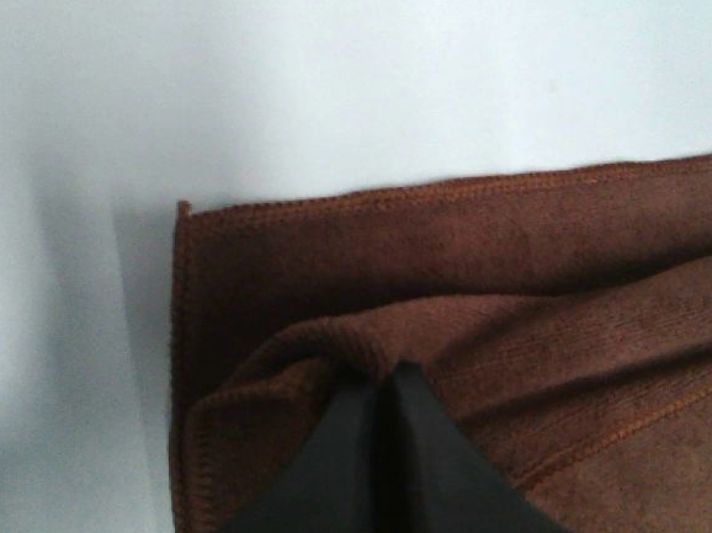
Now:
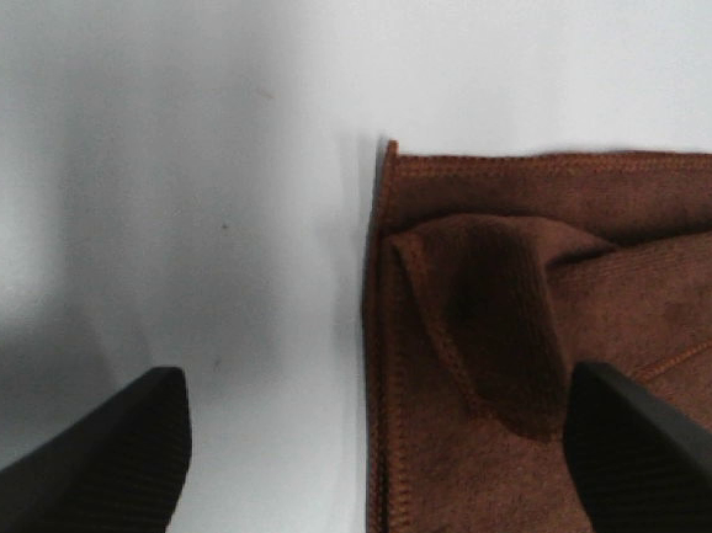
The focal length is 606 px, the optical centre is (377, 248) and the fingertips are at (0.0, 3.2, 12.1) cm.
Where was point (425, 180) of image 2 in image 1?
[217, 237]
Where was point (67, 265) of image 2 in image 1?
out of view
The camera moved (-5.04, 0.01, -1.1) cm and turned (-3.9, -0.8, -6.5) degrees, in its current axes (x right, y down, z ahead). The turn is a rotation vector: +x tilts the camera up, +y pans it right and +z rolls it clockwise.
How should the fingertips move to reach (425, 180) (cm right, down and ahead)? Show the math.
Match in image 1: (217, 237)
Lens distortion: small
Without the rotation = (217, 237) rotated by (3.9, 0.8, 6.5) degrees = (230, 178)
Parallax in x = 230 - 425 = -195 px
Pixels from centre = 230 - 377 = -147 px
Depth = (focal length * move right - pixels from centre * move ahead) / parallax = (606 * (-5.04) - (-147) * (-1.1)) / (-195) = (-3054.24 - 161.7) / (-195) = -3215.94 / (-195) = 16.5 cm
Right of the camera = (x - centre x) * depth / focal length = (425 - 377) * 16.5 / 606 = 1.3 cm
Down from the camera = (y - centre y) * depth / focal length = (180 - 248) * 16.5 / 606 = -1.9 cm
From the fingertips = (right, down, depth) - fingertips = (1.3, -1.9, 16.5) - (0.0, 3.2, 12.1) = (1.3, -5.1, 4.4) cm
If I closed now, would that point be between the fingertips? no
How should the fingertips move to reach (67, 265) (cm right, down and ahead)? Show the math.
Match in image 1: out of view, so can't triangulate
Estimated depth ~ 12.6 cm
Right of the camera = (x - centre x) * depth / focal length = (67 - 377) * 12.6 / 606 = -6.4 cm
Down from the camera = (y - centre y) * depth / focal length = (265 - 248) * 12.6 / 606 = 0.4 cm
From the fingertips = (right, down, depth) - fingertips = (-6.4, 0.4, 12.6) - (0.0, 3.2, 12.1) = (-6.4, -2.8, 0.5) cm
If I closed now, would that point be between the fingertips? no
